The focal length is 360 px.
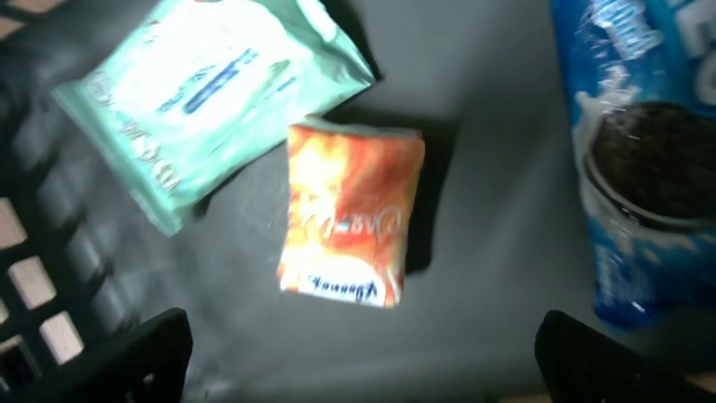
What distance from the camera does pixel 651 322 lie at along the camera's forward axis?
0.14 m

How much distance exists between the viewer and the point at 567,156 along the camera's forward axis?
145mm

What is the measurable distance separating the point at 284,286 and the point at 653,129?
0.14 meters

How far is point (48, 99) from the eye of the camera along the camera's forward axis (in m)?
0.19

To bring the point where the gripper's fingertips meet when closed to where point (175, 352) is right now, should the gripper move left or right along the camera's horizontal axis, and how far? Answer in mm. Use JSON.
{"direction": "left", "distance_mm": 48}

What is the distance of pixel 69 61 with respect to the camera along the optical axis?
0.18 meters

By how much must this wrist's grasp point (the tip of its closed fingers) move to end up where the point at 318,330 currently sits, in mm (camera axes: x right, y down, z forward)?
(-21, 34, 96)

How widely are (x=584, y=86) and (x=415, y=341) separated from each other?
0.13 metres

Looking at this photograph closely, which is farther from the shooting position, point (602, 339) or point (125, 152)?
point (125, 152)

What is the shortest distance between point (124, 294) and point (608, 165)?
25.4cm

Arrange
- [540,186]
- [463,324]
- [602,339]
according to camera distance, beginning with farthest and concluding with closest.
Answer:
[463,324], [540,186], [602,339]

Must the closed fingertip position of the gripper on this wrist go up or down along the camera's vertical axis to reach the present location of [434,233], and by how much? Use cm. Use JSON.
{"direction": "up", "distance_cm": 1.9}

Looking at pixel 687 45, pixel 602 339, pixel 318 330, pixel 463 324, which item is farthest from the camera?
pixel 318 330

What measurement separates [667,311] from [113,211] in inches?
10.40

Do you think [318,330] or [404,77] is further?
[318,330]

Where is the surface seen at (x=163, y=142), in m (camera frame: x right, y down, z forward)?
(-0.087, -0.026, 0.160)

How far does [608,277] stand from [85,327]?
272 mm

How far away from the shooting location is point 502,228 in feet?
0.51

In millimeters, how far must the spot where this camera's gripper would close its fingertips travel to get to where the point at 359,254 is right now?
49

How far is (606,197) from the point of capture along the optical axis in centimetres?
12.9

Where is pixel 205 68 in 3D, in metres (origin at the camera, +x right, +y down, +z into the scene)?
(-0.063, -0.054, 0.147)

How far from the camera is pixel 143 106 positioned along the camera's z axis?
0.515 feet

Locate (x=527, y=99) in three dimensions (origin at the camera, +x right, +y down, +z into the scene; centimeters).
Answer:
(6.6, -4.1, 14.3)

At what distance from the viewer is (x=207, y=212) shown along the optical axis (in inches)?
7.49

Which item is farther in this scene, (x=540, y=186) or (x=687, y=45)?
(x=540, y=186)

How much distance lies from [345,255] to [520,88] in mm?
96

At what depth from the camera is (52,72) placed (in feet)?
0.61
